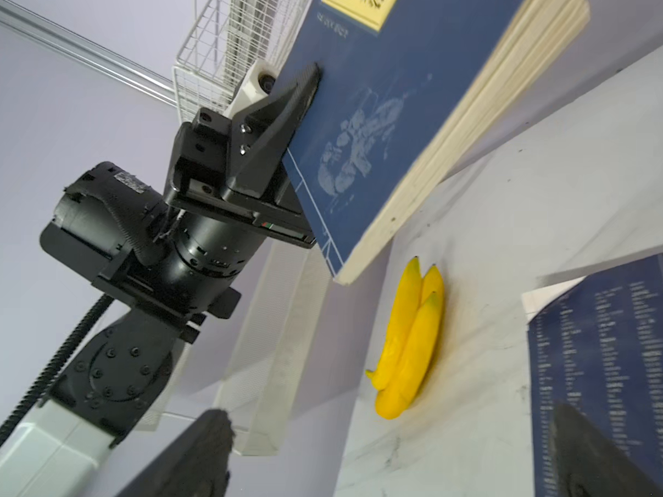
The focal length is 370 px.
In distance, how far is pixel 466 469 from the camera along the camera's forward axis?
38.6 centimetres

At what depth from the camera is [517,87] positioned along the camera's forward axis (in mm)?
120

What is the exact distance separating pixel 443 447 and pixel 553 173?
320 mm

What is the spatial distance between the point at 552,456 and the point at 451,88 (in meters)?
0.107

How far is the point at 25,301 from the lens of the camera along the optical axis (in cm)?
63.1

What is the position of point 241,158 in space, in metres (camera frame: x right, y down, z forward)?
(-0.051, -0.051, 0.227)

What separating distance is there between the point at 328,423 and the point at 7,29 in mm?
832

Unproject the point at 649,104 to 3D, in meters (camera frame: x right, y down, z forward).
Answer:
(0.291, -0.123, 0.291)

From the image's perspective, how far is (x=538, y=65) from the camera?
11.8 cm

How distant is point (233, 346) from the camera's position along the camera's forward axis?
70.4cm

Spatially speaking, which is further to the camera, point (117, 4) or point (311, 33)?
point (117, 4)

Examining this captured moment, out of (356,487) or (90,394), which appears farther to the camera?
(356,487)

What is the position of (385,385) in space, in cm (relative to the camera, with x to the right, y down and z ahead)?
(7.6, 16.9, 50.7)

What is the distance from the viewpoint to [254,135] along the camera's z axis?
9.62 inches

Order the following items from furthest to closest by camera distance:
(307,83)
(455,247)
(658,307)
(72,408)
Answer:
1. (455,247)
2. (72,408)
3. (658,307)
4. (307,83)

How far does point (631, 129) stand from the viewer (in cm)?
30.3

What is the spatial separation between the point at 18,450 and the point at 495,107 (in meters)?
0.330

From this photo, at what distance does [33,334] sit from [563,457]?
73.2cm

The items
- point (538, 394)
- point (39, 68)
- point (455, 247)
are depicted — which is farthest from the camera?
point (39, 68)

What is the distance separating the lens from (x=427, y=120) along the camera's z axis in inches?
5.06

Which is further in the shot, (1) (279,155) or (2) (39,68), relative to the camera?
(2) (39,68)

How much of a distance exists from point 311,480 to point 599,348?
582 mm

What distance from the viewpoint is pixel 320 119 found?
0.652 feet
